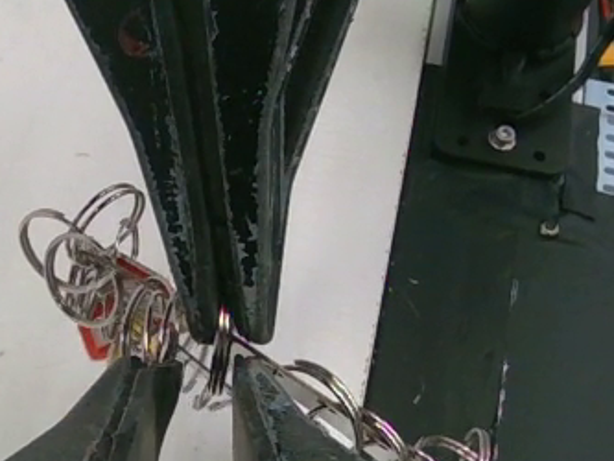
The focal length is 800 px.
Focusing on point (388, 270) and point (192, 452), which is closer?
point (192, 452)

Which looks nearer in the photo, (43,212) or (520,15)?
(43,212)

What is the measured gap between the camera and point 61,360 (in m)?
0.369

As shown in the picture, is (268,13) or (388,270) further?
(388,270)

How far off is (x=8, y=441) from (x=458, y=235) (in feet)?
0.797

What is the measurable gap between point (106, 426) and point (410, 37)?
40.5 cm

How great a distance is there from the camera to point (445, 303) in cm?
40.3

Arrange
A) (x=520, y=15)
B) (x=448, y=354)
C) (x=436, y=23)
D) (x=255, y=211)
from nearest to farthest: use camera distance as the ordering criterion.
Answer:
(x=255, y=211) < (x=448, y=354) < (x=520, y=15) < (x=436, y=23)

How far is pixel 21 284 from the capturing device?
38.4 centimetres

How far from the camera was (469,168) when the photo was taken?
17.26 inches

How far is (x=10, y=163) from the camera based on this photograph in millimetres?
414

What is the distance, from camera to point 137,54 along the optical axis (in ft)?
0.349

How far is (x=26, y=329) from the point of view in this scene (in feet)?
1.228

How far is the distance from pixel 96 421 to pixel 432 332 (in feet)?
1.004

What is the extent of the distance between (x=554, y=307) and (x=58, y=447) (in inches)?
13.71

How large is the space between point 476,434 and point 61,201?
0.768 feet

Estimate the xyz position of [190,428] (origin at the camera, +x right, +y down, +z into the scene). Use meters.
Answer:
(-0.054, 0.091, 0.362)

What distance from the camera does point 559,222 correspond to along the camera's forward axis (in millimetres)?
428

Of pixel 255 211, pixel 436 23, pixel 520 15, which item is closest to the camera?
pixel 255 211

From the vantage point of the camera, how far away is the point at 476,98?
0.451 m

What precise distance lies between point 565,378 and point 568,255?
0.213 ft

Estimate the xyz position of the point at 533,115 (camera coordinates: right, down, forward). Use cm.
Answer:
(11.7, -6.0, 44.5)

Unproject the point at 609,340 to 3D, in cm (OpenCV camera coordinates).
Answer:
(14.3, 5.3, 40.3)
